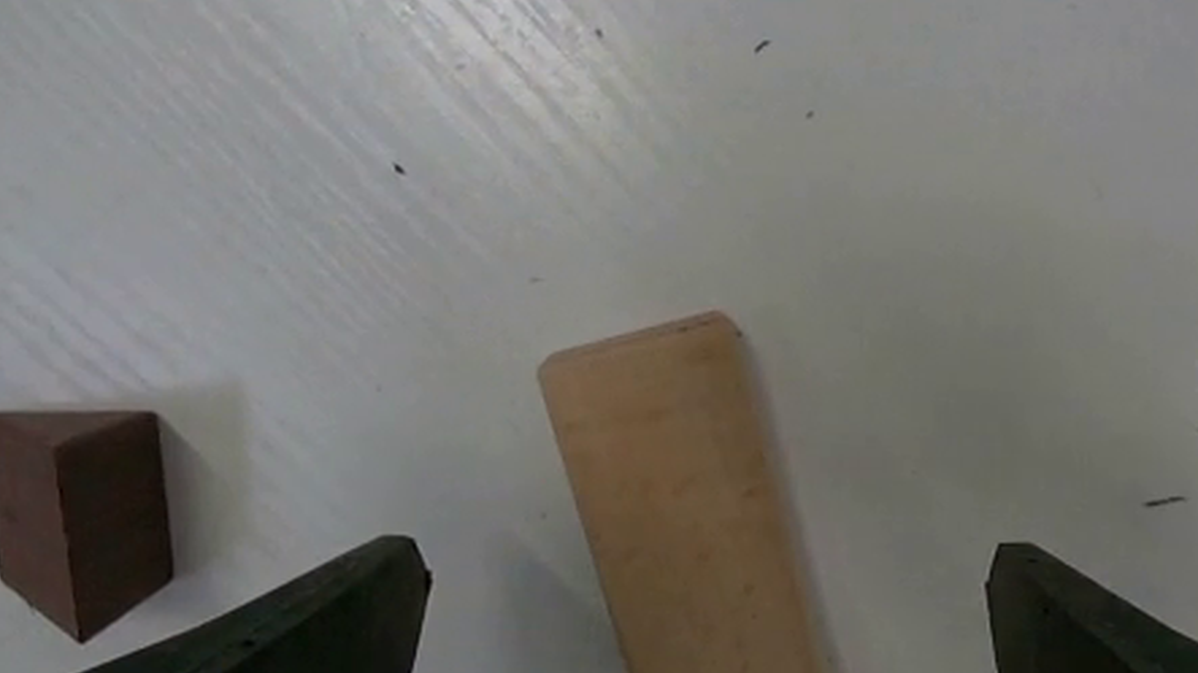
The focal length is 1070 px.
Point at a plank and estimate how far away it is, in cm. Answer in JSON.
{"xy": [696, 587], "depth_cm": 16.9}
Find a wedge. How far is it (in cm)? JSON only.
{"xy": [79, 512], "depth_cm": 15.5}
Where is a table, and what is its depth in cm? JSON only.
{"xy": [1072, 112], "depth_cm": 16.9}
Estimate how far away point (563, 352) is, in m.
0.172
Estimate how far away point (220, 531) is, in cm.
17.7
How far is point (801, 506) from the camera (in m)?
0.181
